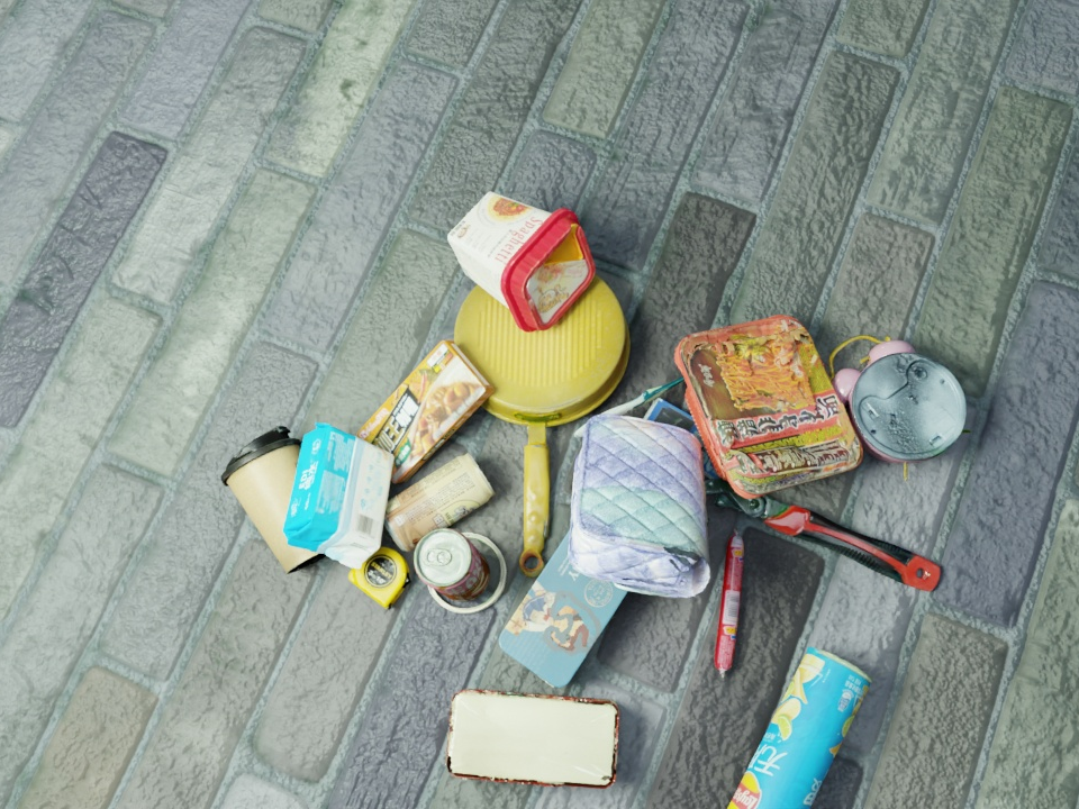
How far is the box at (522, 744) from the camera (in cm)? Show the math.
Edge pixels: (448, 732), (617, 746)
Physical span ≈ 16.9 cm
Span in the image = √((617 − 448)² + (746 − 732)²) = 170 px
Focal length ≈ 1030 px
Distance from the camera = focal length × physical span ÷ span in the image = 1030 × 16.9 ÷ 170 = 102.4 cm
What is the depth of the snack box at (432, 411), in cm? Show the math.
Edge pixels: (488, 381), (392, 481)
Physical span ≈ 15.0 cm
Span in the image = √((488 − 392)² + (481 − 381)²) = 139 px
Distance from the camera = focal length × physical span ÷ span in the image = 1030 × 15.0 ÷ 139 = 111.2 cm
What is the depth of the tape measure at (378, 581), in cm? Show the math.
Edge pixels: (350, 569), (393, 604)
Physical span ≈ 5.9 cm
Span in the image = √((393 − 350)² + (604 − 569)²) = 55 px
Distance from the camera = focal length × physical span ÷ span in the image = 1030 × 5.9 ÷ 55 = 110.5 cm
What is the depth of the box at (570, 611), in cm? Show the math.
Edge pixels: (569, 537), (498, 643)
Physical span ≈ 13.1 cm
Span in the image = √((569 − 498)² + (643 − 537)²) = 128 px
Distance from the camera = focal length × physical span ÷ span in the image = 1030 × 13.1 ÷ 128 = 105.4 cm
